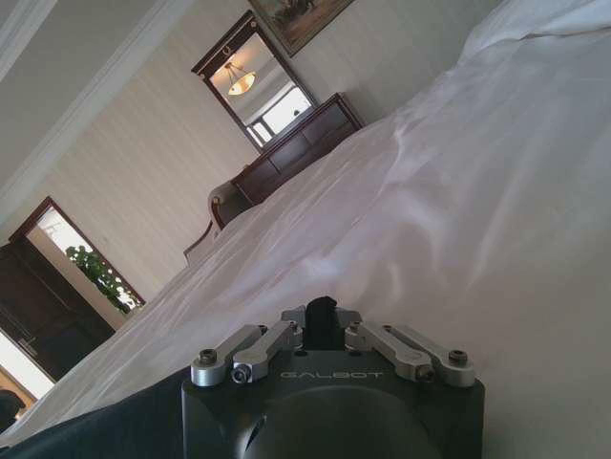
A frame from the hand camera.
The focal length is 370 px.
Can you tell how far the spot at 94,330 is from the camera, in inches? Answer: ~179.8in
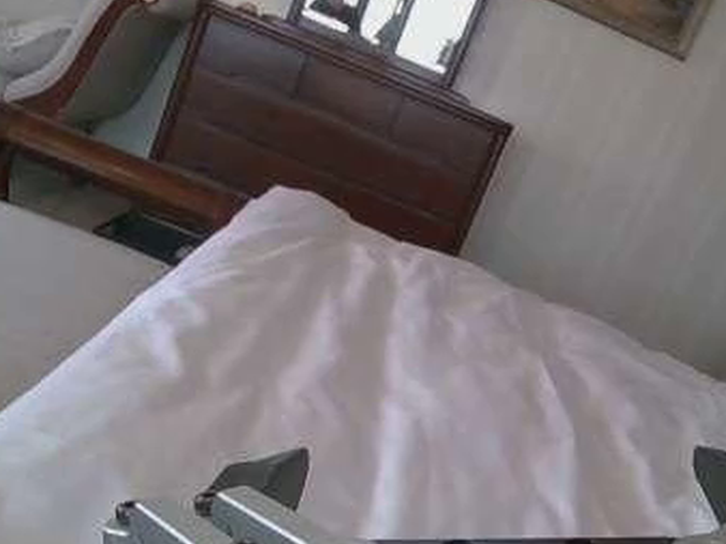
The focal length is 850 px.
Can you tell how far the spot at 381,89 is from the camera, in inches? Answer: ~115.6in
